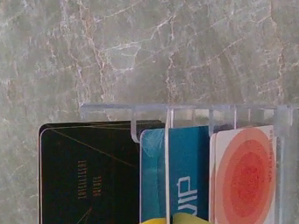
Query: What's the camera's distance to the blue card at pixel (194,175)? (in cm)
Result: 15.0 centimetres
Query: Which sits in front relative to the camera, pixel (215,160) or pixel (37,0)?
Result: pixel (215,160)
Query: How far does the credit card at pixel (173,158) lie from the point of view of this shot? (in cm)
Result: 14.2 centimetres
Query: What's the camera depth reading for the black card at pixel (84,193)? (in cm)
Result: 13.2 centimetres
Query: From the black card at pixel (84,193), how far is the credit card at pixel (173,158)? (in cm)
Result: 3.7 centimetres
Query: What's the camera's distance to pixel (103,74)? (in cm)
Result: 24.5 centimetres
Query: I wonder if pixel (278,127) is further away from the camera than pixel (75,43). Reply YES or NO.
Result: NO
